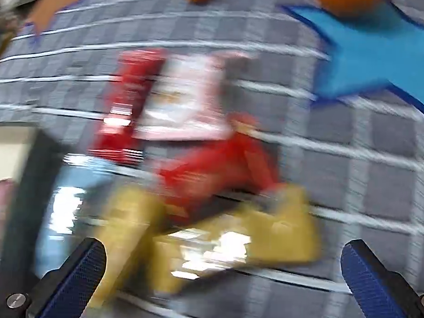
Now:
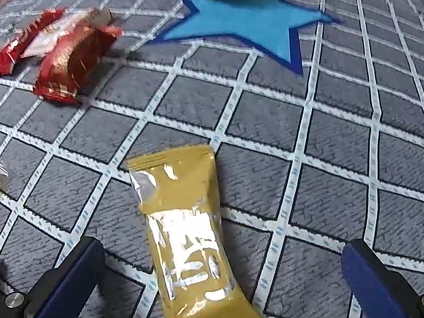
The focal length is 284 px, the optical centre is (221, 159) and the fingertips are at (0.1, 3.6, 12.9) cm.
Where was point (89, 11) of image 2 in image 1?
[211, 59]
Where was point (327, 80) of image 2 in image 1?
out of view
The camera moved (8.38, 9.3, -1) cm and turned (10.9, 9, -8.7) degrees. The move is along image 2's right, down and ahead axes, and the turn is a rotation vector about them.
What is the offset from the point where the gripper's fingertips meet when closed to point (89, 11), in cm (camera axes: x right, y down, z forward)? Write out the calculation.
Same point in image 1: (211, 59)
Lens distortion: too large to triangulate
Depth by eye: about 19.4 cm
Right of the camera: about -11.0 cm
Down from the camera: about -12.2 cm
From the fingertips = (right, down, depth) - fingertips = (-11.0, -12.2, 19.4) - (0.1, 3.6, 12.9) = (-11.1, -15.8, 6.5) cm
If I closed now, would that point be between the fingertips? no
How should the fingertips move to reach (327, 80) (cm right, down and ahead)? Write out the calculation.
Same point in image 1: out of view, so can't triangulate
Depth by eye: about 17.1 cm
Right of the camera: about 6.9 cm
Down from the camera: about -5.1 cm
From the fingertips = (right, down, depth) - fingertips = (6.9, -5.1, 17.1) - (0.1, 3.6, 12.9) = (6.8, -8.7, 4.2) cm
If I closed now, would that point be between the fingertips? no
